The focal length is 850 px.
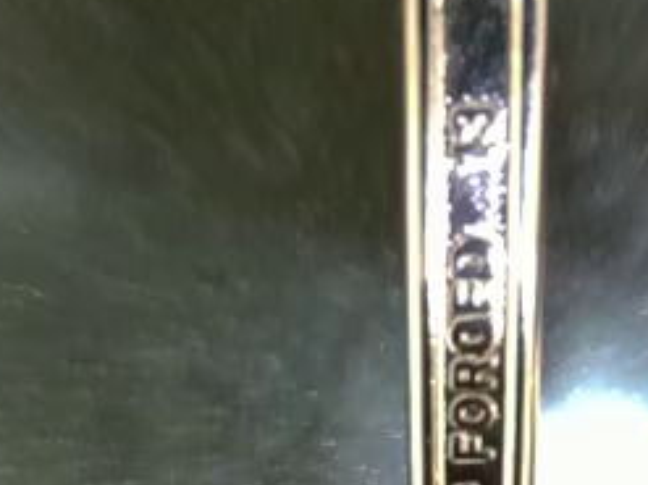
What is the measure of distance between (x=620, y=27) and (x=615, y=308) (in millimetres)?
63

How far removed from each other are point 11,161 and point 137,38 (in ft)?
0.154

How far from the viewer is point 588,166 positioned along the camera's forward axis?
0.191 m

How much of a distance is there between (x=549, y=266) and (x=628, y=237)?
19 millimetres

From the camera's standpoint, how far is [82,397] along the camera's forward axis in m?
0.238

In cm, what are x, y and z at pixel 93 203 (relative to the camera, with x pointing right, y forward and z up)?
(-5.7, 22.7, 0.9)

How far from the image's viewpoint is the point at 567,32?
189 mm

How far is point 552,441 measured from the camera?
20.2 cm

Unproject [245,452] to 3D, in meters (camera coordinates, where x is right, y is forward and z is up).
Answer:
(-0.020, 0.228, -0.056)

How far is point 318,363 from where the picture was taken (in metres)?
0.219

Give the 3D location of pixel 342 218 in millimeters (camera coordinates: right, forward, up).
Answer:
(5, 212, 5)

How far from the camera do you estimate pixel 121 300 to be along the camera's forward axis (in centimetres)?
23.0

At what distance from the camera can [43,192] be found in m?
0.231

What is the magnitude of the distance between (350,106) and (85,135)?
0.067m

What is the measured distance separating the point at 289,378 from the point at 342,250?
0.121ft

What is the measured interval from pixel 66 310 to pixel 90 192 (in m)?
0.033

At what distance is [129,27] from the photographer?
0.218 metres

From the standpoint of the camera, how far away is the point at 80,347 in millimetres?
236
